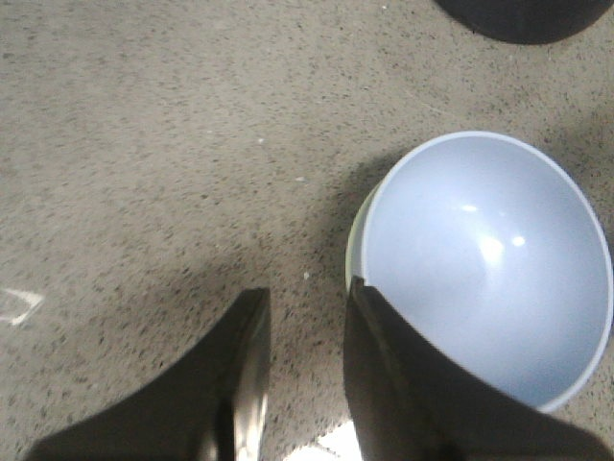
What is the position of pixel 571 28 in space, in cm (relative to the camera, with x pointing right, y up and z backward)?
(18.4, 12.6, -33.2)

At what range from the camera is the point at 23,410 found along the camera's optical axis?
246 mm

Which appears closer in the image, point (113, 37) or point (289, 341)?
point (289, 341)

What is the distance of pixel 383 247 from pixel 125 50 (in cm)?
21.1

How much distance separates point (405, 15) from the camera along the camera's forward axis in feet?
1.126

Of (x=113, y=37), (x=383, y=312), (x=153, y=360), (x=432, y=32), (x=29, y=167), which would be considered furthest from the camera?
(x=432, y=32)

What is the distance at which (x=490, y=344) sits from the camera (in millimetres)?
266

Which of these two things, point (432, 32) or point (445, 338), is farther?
point (432, 32)

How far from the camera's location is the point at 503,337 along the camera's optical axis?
26.7 centimetres

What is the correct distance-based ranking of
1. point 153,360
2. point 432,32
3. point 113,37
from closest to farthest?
1. point 153,360
2. point 113,37
3. point 432,32

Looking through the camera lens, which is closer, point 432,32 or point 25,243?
point 25,243

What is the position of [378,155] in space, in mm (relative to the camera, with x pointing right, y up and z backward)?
(46, 36, -309)

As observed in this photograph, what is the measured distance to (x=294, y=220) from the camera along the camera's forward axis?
0.955 ft

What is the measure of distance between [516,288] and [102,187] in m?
0.253

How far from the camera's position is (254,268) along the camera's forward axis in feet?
0.918

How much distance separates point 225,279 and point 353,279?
10.1 centimetres

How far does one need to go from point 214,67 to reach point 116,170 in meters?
0.093

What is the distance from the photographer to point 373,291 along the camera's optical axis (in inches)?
4.44

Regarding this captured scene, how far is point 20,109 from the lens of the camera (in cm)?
29.4

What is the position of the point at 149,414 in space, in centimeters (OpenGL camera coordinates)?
(-2.2, -2.8, -6.5)

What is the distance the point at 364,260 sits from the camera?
20.4 centimetres

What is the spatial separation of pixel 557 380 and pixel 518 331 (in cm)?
4.2

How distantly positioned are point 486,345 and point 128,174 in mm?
233
